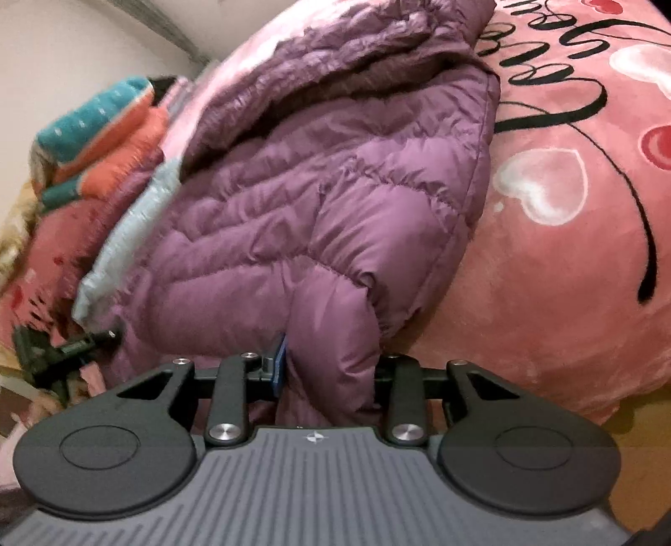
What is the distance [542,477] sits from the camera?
0.041m

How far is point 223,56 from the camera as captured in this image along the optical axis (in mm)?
1915

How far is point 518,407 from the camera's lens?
0.208 feet

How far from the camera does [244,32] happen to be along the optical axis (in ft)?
5.677

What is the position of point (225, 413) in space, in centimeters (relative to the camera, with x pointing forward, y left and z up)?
(6.8, 2.5, -3.2)

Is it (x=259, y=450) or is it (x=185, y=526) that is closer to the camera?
(x=185, y=526)

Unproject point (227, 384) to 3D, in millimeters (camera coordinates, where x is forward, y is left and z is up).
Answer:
(80, 28, -29)

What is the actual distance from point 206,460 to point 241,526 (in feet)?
0.059

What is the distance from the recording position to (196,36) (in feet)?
5.637

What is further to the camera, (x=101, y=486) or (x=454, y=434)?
(x=454, y=434)

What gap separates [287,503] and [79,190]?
3.797ft

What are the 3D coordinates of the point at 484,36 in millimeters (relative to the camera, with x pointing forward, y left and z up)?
(205, -152, 234)

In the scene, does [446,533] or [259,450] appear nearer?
[446,533]

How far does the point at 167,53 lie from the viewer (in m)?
1.865

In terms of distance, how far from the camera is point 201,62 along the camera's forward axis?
2.006m

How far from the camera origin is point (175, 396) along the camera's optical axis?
71mm

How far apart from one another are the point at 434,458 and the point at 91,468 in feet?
0.234

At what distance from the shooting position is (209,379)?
0.286 ft

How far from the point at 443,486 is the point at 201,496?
0.045m
